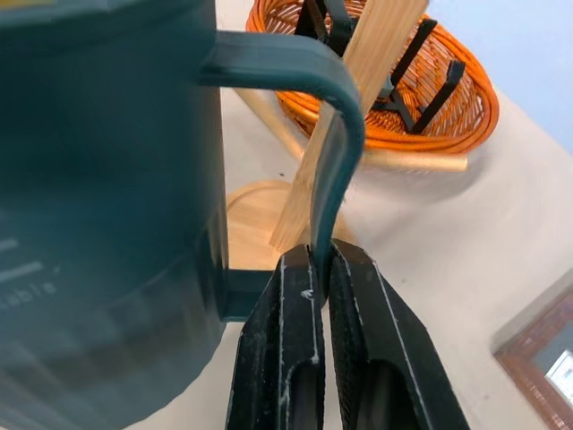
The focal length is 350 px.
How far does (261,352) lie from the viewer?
62mm

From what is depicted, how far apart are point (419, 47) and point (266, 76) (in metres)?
0.363

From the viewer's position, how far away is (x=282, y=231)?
9.80 inches

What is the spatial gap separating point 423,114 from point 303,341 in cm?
33.4

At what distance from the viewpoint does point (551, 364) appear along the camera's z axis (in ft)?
0.815

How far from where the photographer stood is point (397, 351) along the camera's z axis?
0.198 ft

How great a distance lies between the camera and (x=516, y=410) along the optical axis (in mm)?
232

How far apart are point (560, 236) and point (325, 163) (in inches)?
14.13

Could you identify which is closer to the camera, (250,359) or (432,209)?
(250,359)

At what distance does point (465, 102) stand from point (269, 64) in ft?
1.234

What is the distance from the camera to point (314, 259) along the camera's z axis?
8.9 centimetres

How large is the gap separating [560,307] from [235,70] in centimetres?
33.5

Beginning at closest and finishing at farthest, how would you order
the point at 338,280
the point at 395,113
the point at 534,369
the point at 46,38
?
the point at 46,38, the point at 338,280, the point at 534,369, the point at 395,113

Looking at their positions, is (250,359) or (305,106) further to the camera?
(305,106)

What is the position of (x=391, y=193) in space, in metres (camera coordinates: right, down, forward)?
(0.102, -0.020, 0.328)

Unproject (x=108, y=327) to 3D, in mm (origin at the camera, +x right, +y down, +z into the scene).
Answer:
(-38, 25, 77)

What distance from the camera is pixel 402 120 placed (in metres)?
0.358

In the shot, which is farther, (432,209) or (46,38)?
(432,209)

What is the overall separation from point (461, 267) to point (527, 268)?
0.209 ft

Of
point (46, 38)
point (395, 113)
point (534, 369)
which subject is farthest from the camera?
point (395, 113)

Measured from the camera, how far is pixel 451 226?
320mm

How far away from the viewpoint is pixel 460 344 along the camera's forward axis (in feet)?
0.837

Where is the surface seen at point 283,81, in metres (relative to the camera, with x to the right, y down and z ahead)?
(0.000, -0.024, 0.064)
